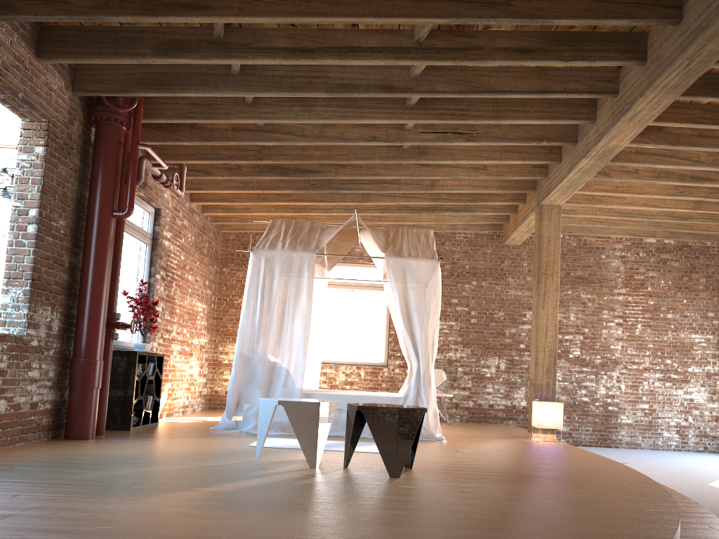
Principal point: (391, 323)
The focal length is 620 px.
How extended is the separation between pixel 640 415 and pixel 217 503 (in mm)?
9182

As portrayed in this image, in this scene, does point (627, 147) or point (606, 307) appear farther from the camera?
point (606, 307)

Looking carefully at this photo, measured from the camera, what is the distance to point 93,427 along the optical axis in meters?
5.63

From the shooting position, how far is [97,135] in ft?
19.0

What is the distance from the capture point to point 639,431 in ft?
35.1

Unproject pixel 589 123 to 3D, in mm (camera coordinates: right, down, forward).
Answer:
(2008, -2025, 6273)

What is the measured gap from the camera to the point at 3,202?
15.8m

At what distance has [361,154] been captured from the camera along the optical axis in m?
7.34

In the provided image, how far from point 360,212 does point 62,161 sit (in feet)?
16.1

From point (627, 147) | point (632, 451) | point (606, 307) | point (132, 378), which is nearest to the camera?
point (132, 378)

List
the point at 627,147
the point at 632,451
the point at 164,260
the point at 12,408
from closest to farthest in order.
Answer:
the point at 12,408
the point at 627,147
the point at 164,260
the point at 632,451

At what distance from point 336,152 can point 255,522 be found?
5375mm

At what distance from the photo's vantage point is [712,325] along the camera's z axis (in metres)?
10.9

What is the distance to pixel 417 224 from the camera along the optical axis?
1087 cm

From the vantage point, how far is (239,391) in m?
7.06

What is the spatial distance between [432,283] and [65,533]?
5278 millimetres

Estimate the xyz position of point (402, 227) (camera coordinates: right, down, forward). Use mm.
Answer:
(157, -1258, 8168)

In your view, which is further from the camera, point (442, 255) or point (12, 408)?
point (442, 255)

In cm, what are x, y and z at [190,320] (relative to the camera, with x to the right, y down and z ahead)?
(-302, -4, 935)

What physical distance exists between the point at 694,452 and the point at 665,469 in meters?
3.06

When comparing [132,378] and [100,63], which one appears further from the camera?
[132,378]

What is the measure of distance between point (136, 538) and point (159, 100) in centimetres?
496

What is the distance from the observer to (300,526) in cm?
281
